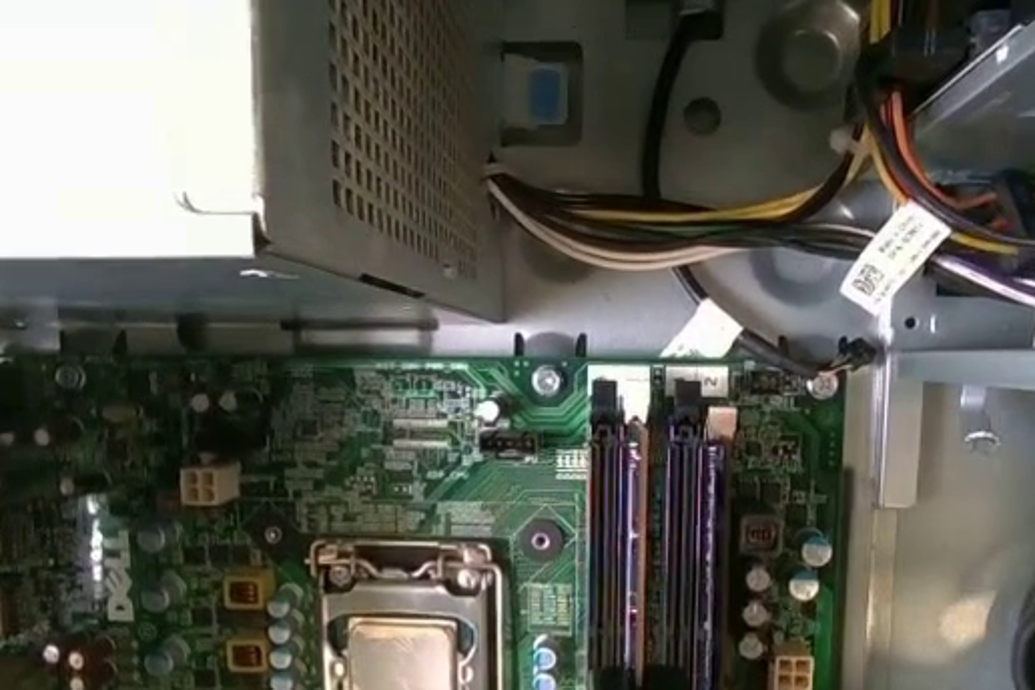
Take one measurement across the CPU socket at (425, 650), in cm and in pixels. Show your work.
True size ≈ 4.9 cm
Edges: (323, 659), (499, 644)
Size in pixels = √((499 - 323)² + (659 - 644)²) = 177 px
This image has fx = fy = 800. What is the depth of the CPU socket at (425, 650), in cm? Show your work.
Distance = focal length · true size / size in pixels = 800 · 4.9 / 177 = 22.1 cm
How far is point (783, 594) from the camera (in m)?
0.21
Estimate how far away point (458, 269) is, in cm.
15.6
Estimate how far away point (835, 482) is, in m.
0.21
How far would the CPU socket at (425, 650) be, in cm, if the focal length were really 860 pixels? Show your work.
Distance = focal length · true size / size in pixels = 860 · 4.9 / 177 = 23.8 cm
